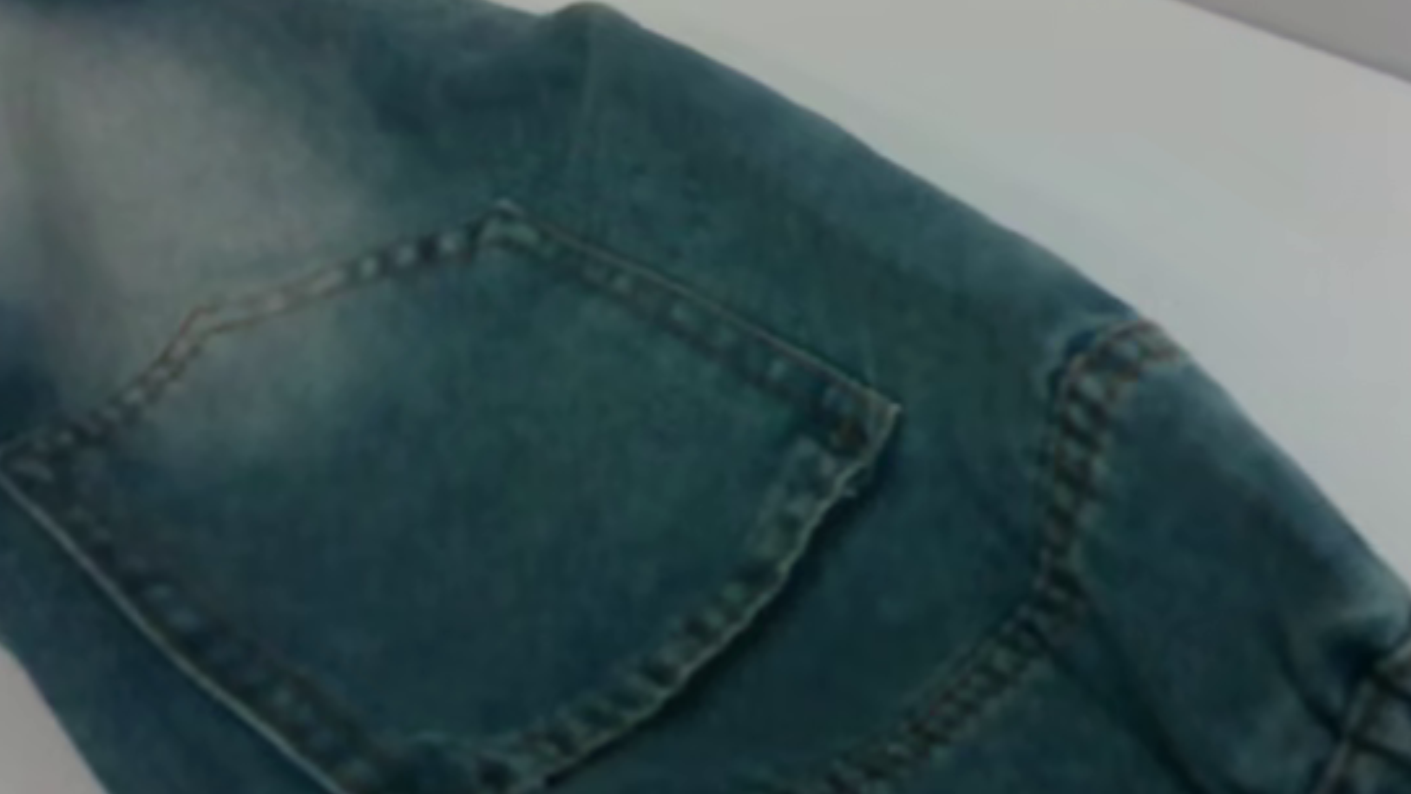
Compared with the spot now at the image centre, does the stitched patch pocket slip out of the picture earlier or later when the camera turns left? Answer: later
If you stood beside the camera facing the same way as the lens, which side is the stitched patch pocket on, right or left? Answer: left
